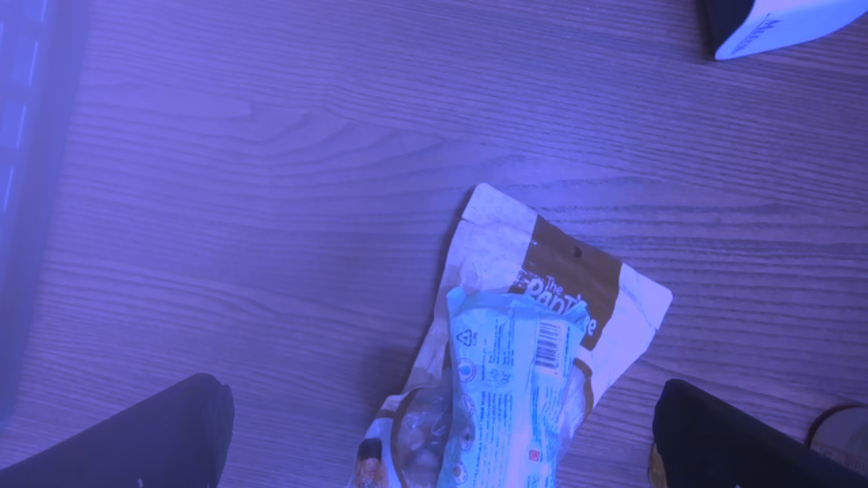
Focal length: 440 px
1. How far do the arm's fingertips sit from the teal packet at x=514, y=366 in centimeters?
15.4
